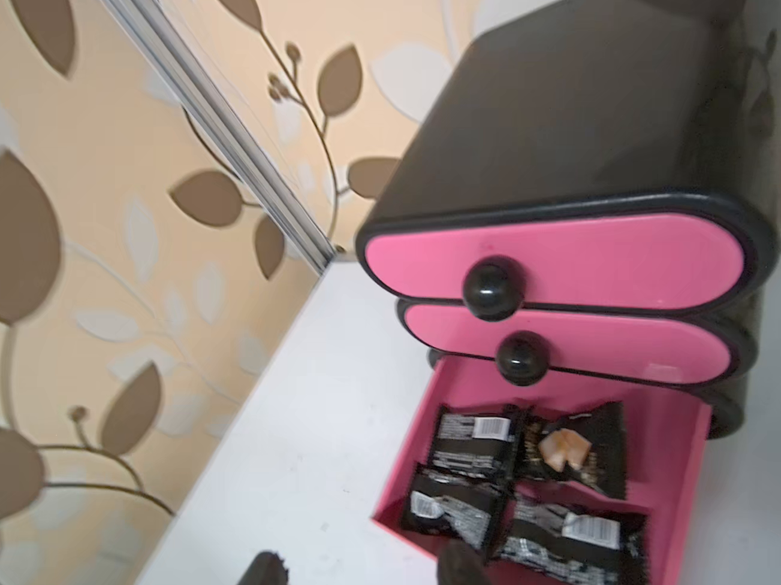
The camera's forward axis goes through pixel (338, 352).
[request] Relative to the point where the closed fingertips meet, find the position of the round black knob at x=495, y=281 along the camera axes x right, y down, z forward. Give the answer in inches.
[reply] (2.6, -3.1, 3.8)
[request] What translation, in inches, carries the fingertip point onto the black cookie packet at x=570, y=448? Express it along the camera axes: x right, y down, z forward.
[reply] (5.2, 0.3, 6.0)
